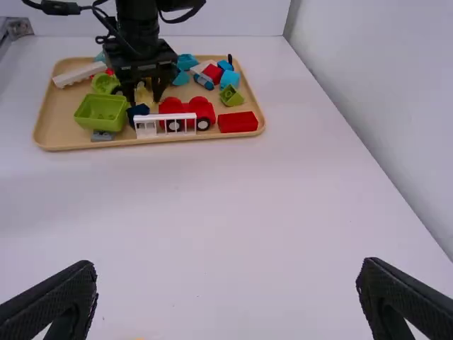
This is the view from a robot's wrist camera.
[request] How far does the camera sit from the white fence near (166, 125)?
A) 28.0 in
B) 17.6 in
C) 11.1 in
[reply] B
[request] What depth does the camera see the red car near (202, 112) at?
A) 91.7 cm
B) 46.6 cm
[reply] B
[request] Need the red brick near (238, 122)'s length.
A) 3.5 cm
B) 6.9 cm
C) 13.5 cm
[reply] B
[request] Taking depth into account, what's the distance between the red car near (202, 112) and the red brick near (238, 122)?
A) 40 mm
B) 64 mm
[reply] B
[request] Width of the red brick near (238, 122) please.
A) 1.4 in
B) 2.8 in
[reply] A
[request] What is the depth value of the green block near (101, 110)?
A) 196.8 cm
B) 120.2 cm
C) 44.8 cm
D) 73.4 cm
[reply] C
